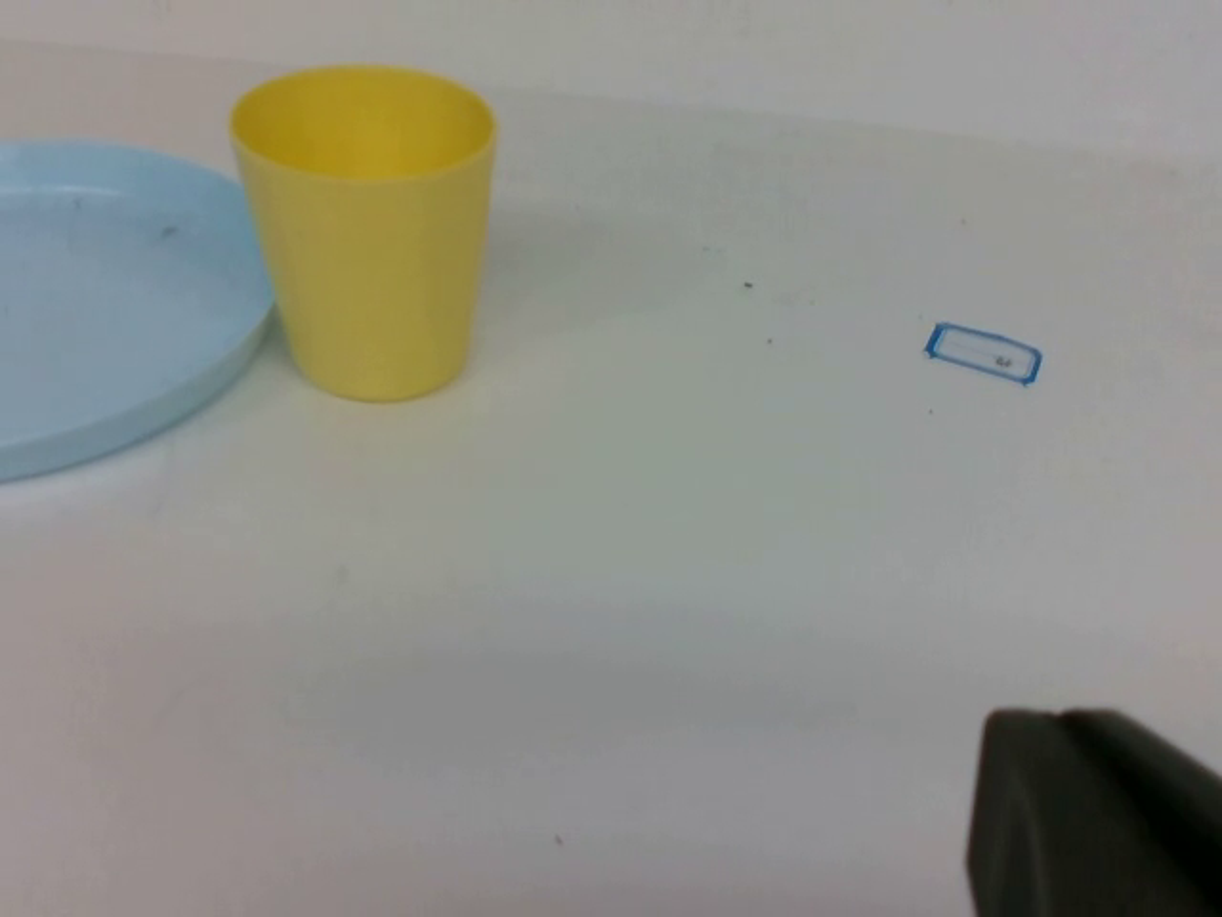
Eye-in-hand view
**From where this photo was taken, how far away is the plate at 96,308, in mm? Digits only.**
403

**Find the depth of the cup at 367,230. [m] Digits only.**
0.326

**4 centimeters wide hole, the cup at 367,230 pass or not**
no

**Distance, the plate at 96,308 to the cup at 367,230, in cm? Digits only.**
13.4

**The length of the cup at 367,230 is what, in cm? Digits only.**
10.8

